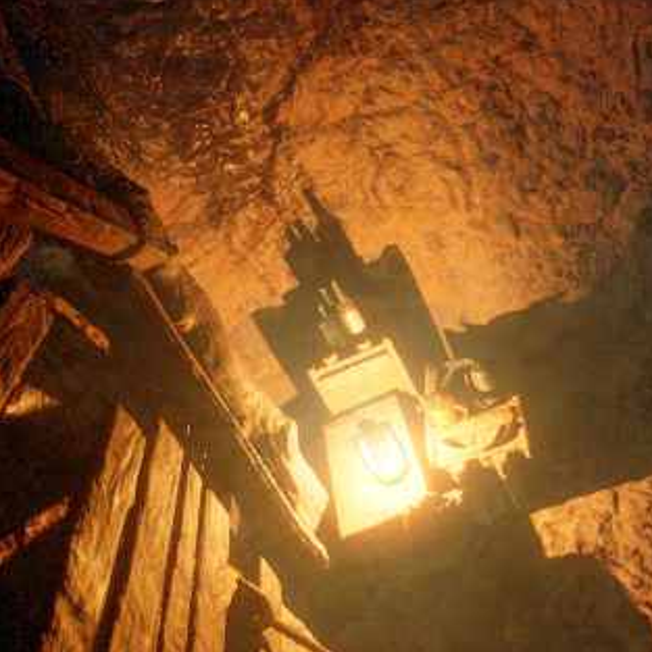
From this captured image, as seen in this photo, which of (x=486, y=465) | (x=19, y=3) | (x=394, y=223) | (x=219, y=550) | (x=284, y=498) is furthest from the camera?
(x=394, y=223)

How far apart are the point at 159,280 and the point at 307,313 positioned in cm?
238

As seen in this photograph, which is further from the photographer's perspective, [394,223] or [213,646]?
[394,223]

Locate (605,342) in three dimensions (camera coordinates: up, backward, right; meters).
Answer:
(-0.09, -5.35, 2.15)

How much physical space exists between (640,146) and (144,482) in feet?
14.9

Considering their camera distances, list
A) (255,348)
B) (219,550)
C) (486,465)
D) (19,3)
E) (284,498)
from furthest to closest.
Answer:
(255,348), (486,465), (284,498), (219,550), (19,3)

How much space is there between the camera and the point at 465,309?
18.2 feet

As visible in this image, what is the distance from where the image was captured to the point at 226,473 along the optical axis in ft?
12.3

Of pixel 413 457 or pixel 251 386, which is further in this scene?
pixel 413 457

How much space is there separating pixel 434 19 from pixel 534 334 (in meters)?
2.52

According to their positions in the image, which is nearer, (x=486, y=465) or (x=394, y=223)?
(x=486, y=465)

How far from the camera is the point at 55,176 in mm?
2406

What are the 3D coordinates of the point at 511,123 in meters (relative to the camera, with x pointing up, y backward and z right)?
(1.52, -4.86, 1.38)

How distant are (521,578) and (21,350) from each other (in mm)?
3135

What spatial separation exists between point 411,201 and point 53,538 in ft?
11.2

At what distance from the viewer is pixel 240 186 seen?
200 inches

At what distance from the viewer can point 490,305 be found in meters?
5.39

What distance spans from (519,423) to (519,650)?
4.01 ft

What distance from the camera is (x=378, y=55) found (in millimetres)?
4460

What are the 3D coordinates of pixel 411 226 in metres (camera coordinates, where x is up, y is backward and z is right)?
(0.82, -5.29, 0.67)

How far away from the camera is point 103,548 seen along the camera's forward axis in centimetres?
243

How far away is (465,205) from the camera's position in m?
5.04

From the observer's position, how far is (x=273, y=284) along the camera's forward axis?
5.60 m
